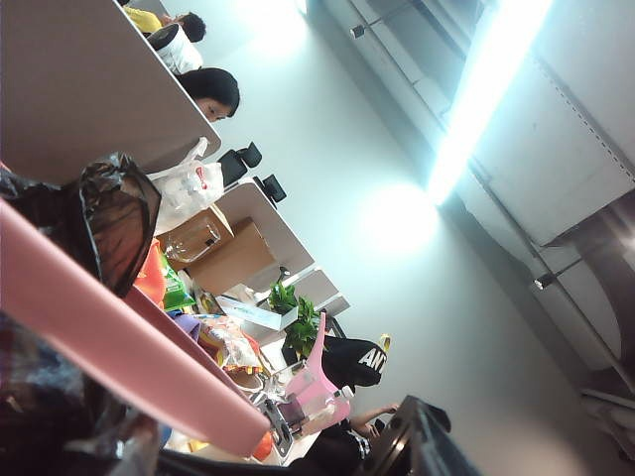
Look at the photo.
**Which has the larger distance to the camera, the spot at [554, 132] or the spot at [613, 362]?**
The spot at [613, 362] is the more distant one.

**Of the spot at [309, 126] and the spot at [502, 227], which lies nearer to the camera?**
It's the spot at [502, 227].

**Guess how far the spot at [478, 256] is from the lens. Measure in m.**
Around 5.11 m.

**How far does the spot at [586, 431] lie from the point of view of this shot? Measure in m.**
It's about 4.68 m away.

